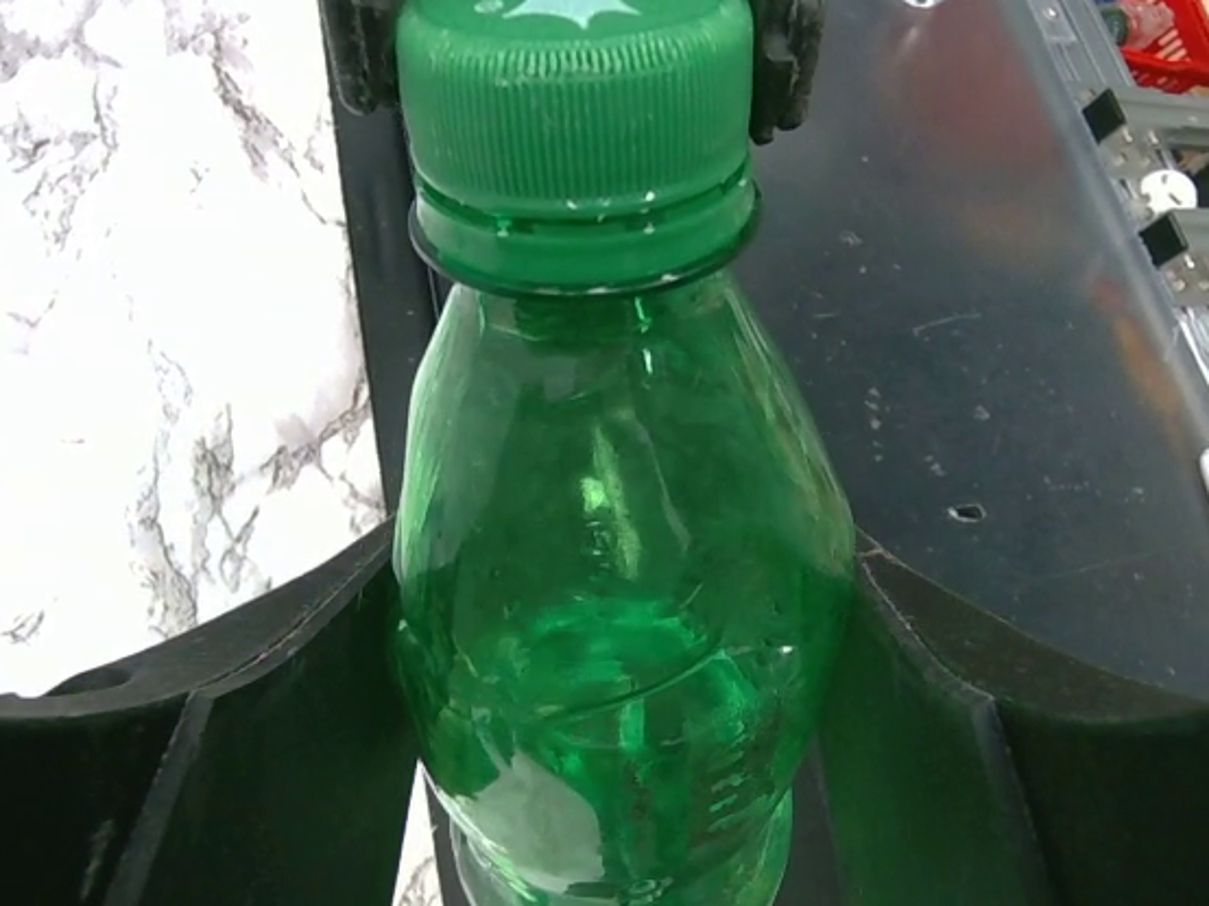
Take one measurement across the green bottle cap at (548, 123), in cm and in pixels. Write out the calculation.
Real size ~ 2.7 cm
Opposite edges: (407, 128), (747, 116)
Size in pixels = sqrt((747 - 407)**2 + (128 - 116)**2) = 340 px
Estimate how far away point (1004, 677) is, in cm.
7.4
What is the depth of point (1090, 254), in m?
0.592
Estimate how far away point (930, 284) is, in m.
0.520
